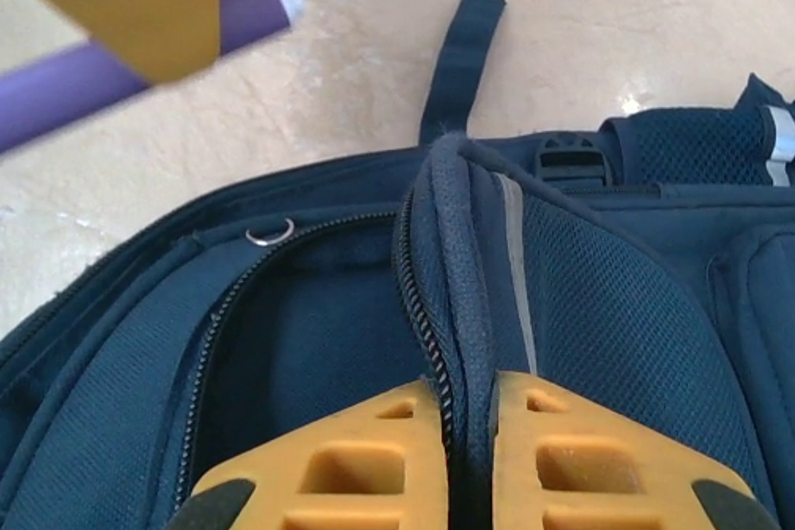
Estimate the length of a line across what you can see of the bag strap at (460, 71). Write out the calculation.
Real size ≈ 2.5 cm
Endpoints: (435, 63), (480, 77)
Size in pixels = √((480 - 435)² + (77 - 63)²) = 47 px
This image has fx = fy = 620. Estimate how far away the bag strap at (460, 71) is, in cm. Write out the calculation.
Distance = focal length · real size / size in pixels = 620 · 2.5 / 47 = 33.0 cm
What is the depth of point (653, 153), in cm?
26.2
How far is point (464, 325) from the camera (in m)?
0.088
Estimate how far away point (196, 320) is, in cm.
16.0
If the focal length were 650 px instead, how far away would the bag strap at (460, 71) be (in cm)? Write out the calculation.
Distance = focal length · real size / size in pixels = 650 · 2.5 / 47 = 34.6 cm
